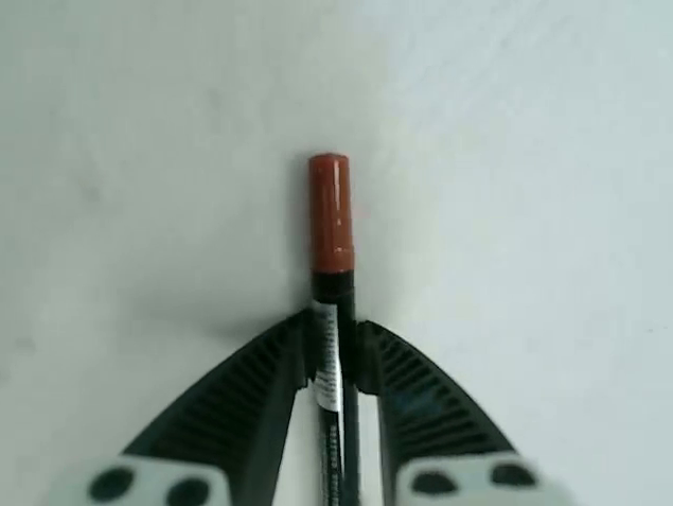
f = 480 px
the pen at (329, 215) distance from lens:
13.1 centimetres
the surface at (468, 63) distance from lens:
13.7 centimetres
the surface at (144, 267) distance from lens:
14.4 centimetres
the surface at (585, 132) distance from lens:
14.9 centimetres
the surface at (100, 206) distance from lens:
13.6 centimetres
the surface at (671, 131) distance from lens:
15.3 centimetres
